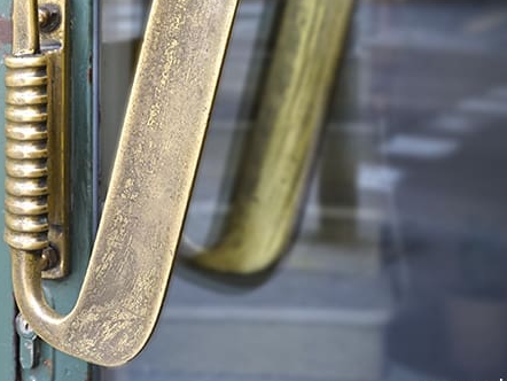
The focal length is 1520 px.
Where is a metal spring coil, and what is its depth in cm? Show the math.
Pixel: (26, 153)
Opposite edges: (26, 56), (26, 249)
Size in the image = 249 − 56 = 193 px
Real size ≈ 8.5 cm
Depth = focal length × real size / size in the image = 1520 × 8.5 / 193 = 66.9 cm
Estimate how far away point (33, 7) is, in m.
0.669
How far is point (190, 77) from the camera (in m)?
0.643
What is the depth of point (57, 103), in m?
0.680
